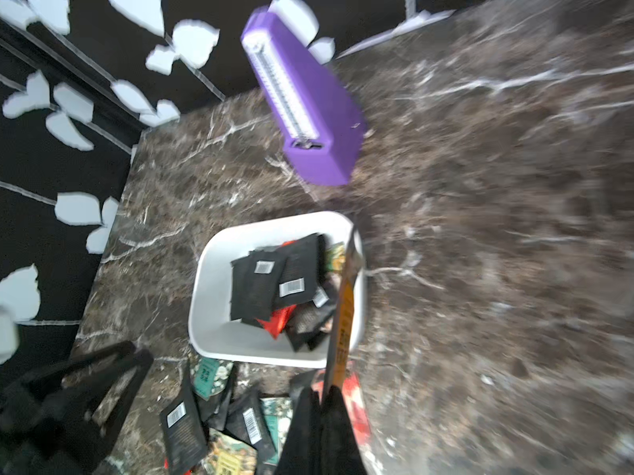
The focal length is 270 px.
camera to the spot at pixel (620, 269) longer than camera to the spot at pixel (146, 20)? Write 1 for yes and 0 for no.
0
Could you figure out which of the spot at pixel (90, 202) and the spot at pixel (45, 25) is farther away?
spot at pixel (90, 202)
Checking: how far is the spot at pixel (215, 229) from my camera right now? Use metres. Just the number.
0.492
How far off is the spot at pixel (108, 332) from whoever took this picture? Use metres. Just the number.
0.536
